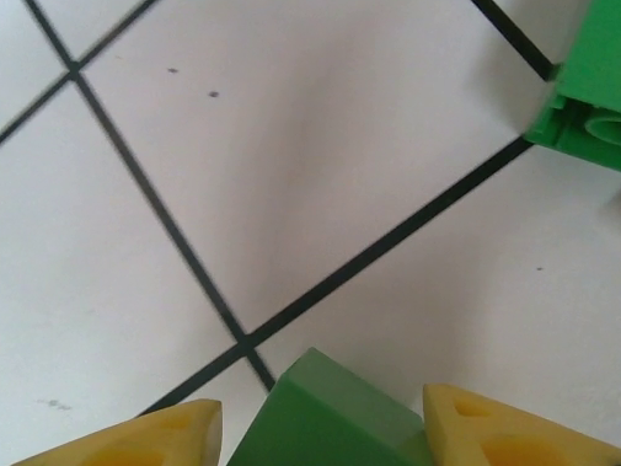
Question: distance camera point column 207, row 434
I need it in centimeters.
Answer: 7.5 cm

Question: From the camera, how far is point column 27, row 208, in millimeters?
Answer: 149 mm

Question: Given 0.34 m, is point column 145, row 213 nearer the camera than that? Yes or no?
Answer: yes

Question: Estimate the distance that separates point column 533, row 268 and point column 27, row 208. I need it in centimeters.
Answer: 14.5 cm

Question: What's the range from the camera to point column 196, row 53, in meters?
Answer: 0.139 m

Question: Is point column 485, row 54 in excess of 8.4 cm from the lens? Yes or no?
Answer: yes

